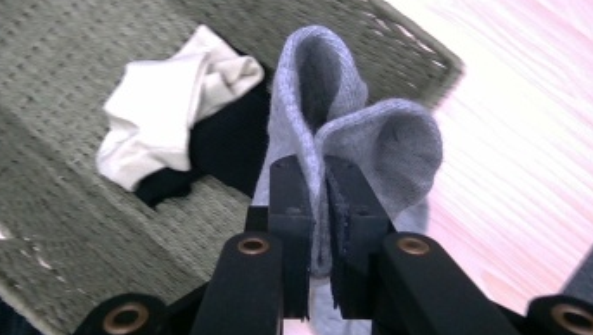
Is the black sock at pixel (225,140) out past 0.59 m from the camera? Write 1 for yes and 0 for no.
0

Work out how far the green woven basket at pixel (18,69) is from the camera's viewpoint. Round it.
It's 0.32 m away.

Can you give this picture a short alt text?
A robot gripper lifts a piece of soft fabric beside a woven surface with more cloth items on it.

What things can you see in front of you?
I can see a grey piece of fabric, a white cloth item, a black cloth item, a woven grey-green basket or mat, a pale pinkish surface and my black gripper.

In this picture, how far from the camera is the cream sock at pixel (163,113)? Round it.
0.28 m or so.

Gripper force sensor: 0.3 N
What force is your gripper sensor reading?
0.3 N

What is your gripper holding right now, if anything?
It is pinching a folded piece of soft grey fabric that looks like a sock.

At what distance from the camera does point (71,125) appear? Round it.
Approximately 0.32 m.

